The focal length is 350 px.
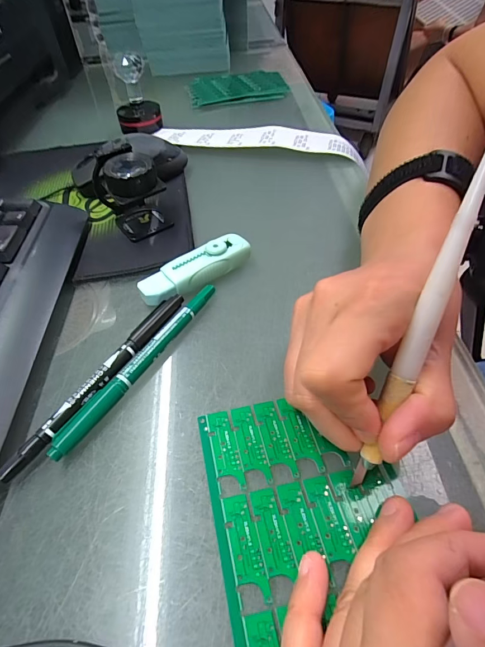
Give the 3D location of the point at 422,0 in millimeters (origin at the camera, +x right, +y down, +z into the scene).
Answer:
(785, -1419, 1638)

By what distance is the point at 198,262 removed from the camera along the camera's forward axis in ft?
0.823

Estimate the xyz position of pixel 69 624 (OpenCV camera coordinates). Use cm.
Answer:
(-6.8, 11.9, 12.9)

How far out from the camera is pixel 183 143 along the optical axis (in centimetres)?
40.3

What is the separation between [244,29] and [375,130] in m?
1.334

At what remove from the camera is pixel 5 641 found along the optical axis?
0.409ft

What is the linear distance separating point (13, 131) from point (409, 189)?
0.451 m

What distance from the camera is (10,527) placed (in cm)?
15.3

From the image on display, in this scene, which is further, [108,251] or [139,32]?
[139,32]

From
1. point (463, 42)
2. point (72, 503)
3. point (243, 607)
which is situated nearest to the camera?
point (243, 607)

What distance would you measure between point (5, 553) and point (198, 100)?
54.2 centimetres

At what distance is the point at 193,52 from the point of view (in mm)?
565

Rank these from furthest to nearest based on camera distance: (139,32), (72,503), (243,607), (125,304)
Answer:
(139,32) > (125,304) > (72,503) > (243,607)

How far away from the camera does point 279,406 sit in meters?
0.190

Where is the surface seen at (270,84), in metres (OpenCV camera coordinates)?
(0.037, -0.338, 0.511)

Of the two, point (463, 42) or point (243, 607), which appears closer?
point (243, 607)

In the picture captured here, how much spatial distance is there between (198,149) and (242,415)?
326 millimetres

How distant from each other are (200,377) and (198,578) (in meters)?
0.098

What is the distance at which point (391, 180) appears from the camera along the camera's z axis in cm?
24.4

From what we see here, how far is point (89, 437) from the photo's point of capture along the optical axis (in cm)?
18.0

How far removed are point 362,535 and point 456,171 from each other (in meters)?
0.213

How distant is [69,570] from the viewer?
0.141 meters
